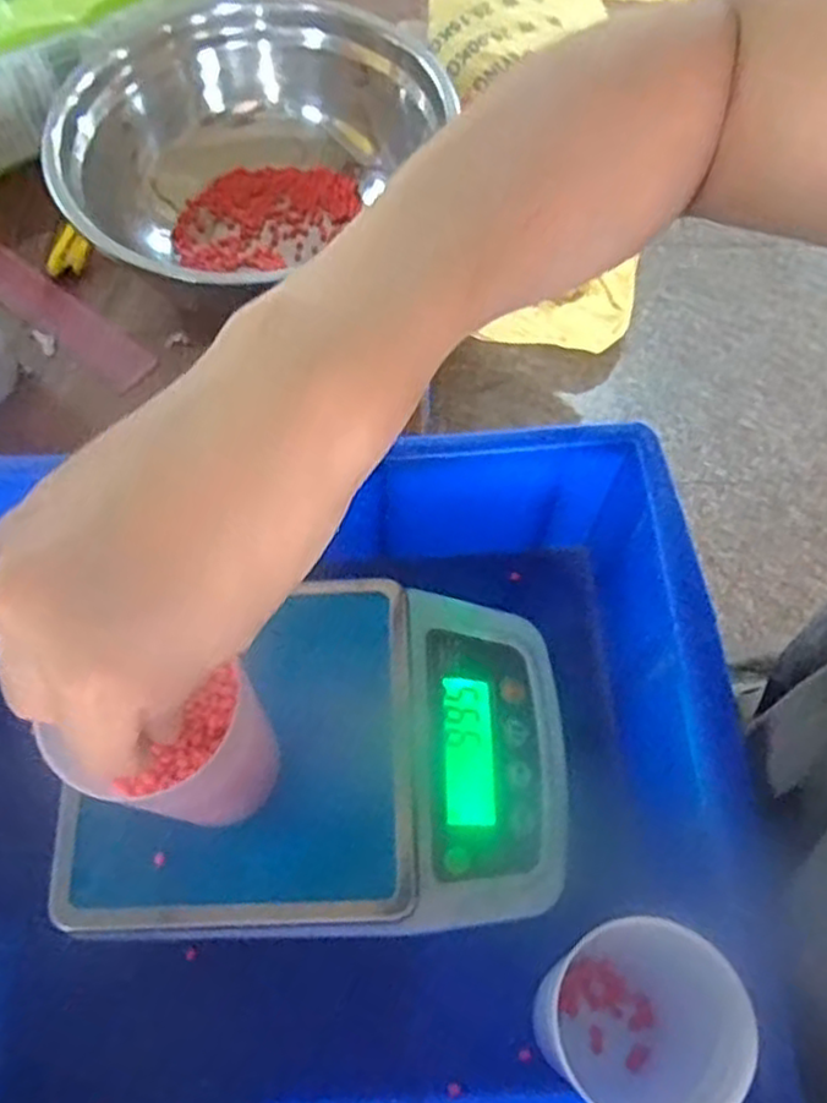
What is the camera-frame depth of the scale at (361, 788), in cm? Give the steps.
Edge pixels: (59, 795), (568, 795)
Physical size parallel to the image plane ≈ 22.5 cm
Size in pixels = 568 - 59 = 509 px
Focal length ≈ 830 px
Distance = focal length × physical size / size in pixels = 830 × 22.5 / 509 = 36.7 cm
